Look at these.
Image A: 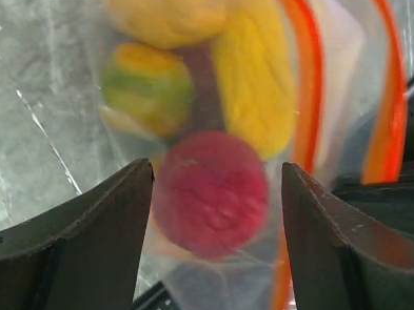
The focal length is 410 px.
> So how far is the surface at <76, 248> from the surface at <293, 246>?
6.9 centimetres
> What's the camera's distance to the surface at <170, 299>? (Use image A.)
40.8 centimetres
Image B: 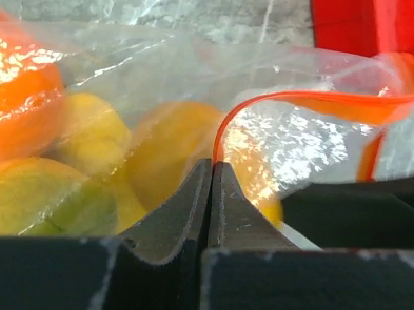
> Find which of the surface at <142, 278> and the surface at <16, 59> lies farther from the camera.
the surface at <16, 59>
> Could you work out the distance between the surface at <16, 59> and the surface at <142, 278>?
21.0 centimetres
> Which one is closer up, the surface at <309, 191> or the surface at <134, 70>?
the surface at <309, 191>
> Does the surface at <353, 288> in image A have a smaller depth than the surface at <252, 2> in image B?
yes
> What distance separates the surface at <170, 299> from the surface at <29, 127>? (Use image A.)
20.9 centimetres
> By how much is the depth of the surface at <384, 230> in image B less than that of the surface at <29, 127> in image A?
12.3 centimetres
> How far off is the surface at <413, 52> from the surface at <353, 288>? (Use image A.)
57.5 centimetres
